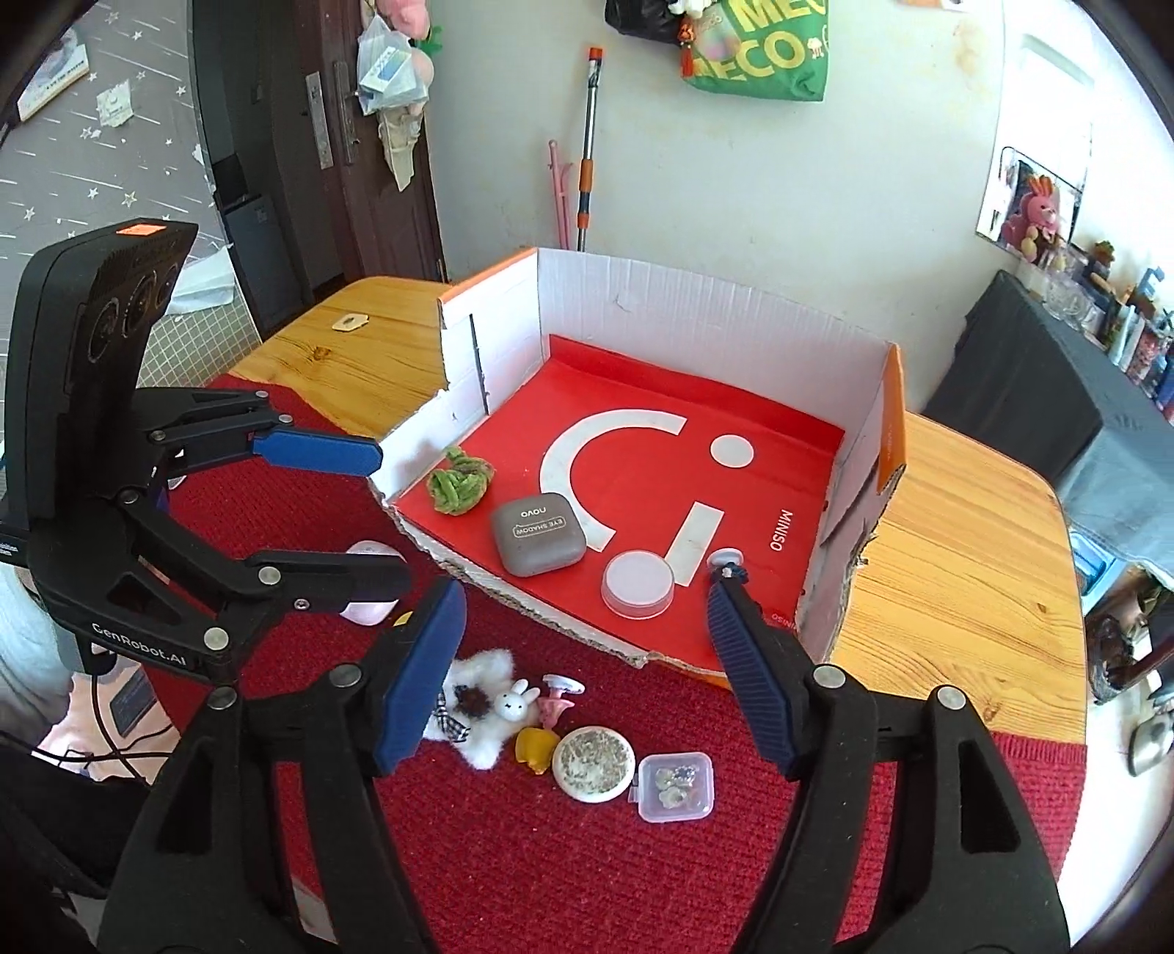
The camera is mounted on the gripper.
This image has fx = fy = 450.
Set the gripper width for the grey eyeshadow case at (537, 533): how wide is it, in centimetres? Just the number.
5.0
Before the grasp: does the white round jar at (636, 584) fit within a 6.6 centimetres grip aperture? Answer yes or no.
yes
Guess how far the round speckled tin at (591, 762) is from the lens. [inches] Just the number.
6.4
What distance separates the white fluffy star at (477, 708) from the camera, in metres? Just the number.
0.195
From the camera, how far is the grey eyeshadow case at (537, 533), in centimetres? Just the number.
25.2
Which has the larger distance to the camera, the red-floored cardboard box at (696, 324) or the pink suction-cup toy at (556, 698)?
red-floored cardboard box
